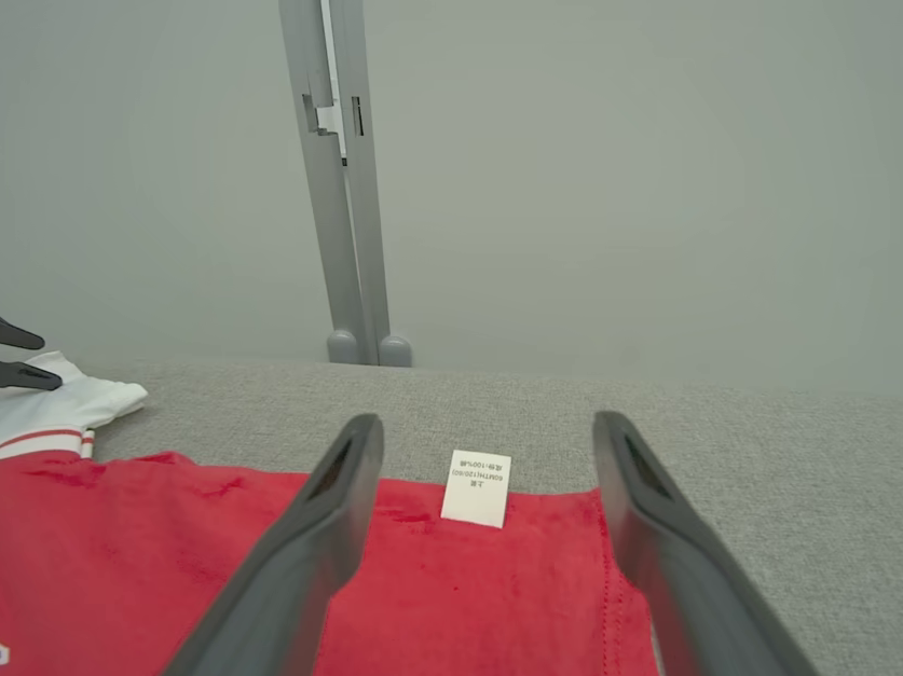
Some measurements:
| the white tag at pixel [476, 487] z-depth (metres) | 0.233 |
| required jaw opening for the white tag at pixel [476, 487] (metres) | 0.027 |
